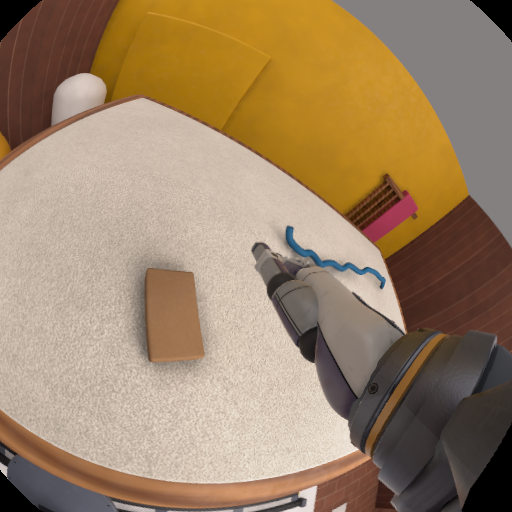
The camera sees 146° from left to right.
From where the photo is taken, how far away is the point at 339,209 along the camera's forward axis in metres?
1.88

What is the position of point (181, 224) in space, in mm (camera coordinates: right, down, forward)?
(-157, -66, 401)

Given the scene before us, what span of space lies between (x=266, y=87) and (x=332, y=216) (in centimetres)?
108.9

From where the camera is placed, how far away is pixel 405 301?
1.83 meters

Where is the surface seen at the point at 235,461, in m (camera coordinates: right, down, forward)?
(-0.032, 0.323, 0.197)

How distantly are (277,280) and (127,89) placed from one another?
6.167 ft

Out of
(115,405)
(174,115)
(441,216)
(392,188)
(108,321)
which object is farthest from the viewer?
(441,216)

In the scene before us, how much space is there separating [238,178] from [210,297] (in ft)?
1.44

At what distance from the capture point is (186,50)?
0.80 m

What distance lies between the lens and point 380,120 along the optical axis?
114.6cm

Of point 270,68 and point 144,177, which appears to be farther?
point 270,68

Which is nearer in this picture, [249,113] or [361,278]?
[361,278]

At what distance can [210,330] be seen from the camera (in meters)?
0.32

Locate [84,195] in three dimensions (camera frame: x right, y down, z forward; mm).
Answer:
(-345, -122, 288)

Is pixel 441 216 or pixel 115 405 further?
pixel 441 216

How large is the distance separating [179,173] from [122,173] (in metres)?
0.16

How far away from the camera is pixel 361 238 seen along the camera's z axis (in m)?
1.09

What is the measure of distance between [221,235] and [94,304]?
30.2 centimetres

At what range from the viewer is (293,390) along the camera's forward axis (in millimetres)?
331

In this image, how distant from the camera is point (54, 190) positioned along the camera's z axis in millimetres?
244

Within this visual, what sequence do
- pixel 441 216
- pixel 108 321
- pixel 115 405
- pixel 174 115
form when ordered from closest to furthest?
1. pixel 115 405
2. pixel 108 321
3. pixel 174 115
4. pixel 441 216

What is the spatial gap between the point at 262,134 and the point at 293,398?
165.9 cm

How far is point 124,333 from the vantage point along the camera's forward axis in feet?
0.76
